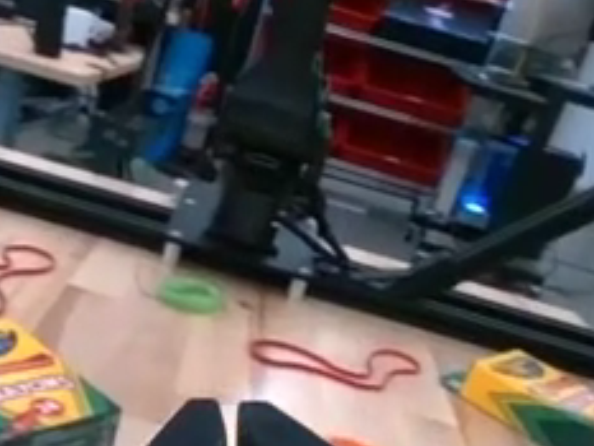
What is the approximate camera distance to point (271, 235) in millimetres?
702

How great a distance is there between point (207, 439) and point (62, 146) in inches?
103.97

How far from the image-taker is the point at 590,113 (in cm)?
400.5

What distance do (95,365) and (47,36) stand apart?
1.622 metres

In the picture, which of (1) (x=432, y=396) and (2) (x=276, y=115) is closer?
(1) (x=432, y=396)

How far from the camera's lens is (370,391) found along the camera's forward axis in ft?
1.841

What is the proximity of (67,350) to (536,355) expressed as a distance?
1.363ft

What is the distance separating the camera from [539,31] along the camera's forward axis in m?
3.956

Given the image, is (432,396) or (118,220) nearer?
(432,396)

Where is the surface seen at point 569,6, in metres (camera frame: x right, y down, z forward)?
(1.164, -0.937, 3.965)

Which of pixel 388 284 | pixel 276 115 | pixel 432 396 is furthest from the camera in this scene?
pixel 388 284

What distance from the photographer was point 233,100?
64.2 cm

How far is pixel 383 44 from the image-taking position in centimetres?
389.4

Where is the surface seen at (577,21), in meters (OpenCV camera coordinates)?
(1.200, -0.871, 3.970)

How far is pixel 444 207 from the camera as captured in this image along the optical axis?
3.900 meters

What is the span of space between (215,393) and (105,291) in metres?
0.136

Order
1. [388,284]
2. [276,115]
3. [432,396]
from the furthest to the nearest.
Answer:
[388,284] > [276,115] > [432,396]

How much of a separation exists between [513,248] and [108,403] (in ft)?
1.377

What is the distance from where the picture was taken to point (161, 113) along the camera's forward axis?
3.238 meters

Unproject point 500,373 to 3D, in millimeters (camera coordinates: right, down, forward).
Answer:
(138, 105, 593)

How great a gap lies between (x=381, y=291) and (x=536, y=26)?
11.501 ft

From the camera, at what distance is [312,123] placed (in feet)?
2.132
